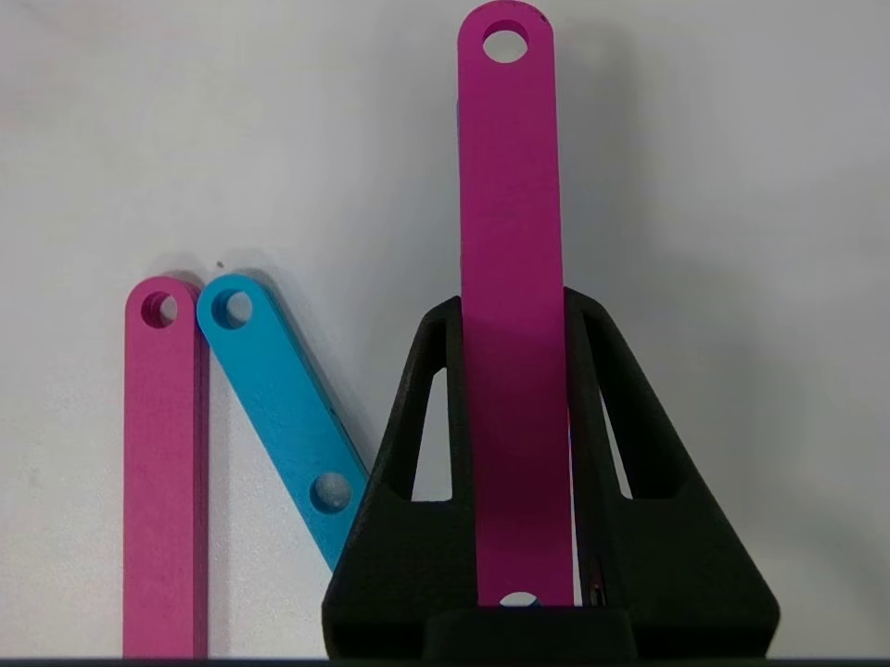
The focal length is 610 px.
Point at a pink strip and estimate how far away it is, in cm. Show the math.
Position in the image: (512, 305)
Edges: (461, 305), (564, 301)
Span in pixels = √((564 − 461)² + (305 − 301)²) = 103 px
Physical span ≈ 2.1 cm
Depth = focal length × physical span / span in pixels = 610 × 2.1 / 103 = 12.4 cm
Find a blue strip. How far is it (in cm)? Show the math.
Position in the image: (280, 397)
Edges: (257, 433), (328, 395)
Span in pixels = √((328 − 257)² + (433 − 395)²) = 81 px
Physical span ≈ 1.9 cm
Depth = focal length × physical span / span in pixels = 610 × 1.9 / 81 = 14.3 cm
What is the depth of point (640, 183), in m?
0.150
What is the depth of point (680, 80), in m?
0.151
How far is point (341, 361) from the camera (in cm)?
15.1
